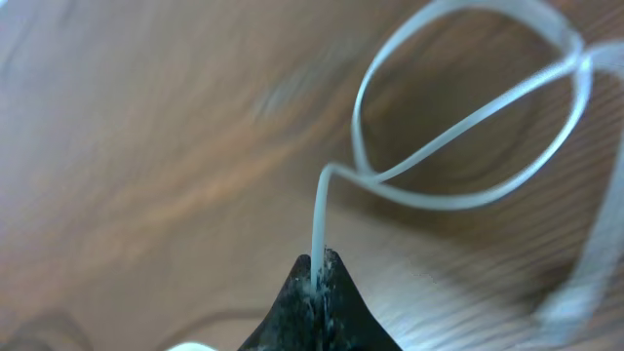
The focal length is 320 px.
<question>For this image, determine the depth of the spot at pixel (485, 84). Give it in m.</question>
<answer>Approx. 0.158 meters</answer>
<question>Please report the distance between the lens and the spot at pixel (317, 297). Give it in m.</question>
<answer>Approx. 0.069 meters</answer>
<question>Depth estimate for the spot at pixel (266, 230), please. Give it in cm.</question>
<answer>Approx. 19.3 centimeters</answer>
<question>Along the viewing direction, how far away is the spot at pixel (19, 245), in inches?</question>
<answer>Approx. 11.2 inches</answer>
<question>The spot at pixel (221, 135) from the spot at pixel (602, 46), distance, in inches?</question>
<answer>Approx. 8.2 inches</answer>
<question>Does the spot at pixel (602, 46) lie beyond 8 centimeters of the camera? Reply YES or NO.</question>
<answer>YES</answer>
